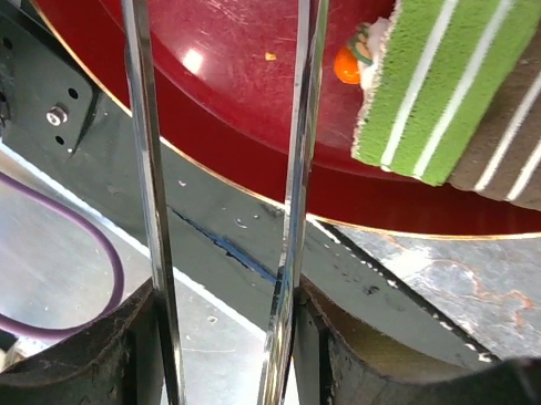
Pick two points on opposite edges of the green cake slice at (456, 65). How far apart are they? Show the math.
Real size ≈ 3.5 cm
Edges: (383, 39), (501, 81)
Size in the image = √((501 - 383)² + (81 - 39)²) = 125 px
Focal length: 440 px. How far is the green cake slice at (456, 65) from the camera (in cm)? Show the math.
Depth = focal length · real size / size in the image = 440 · 3.5 / 125 = 12.3 cm
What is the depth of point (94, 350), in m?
0.083
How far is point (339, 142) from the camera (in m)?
0.188
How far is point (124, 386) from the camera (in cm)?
8.6
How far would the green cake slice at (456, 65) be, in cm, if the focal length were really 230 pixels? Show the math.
Depth = focal length · real size / size in the image = 230 · 3.5 / 125 = 6.4 cm
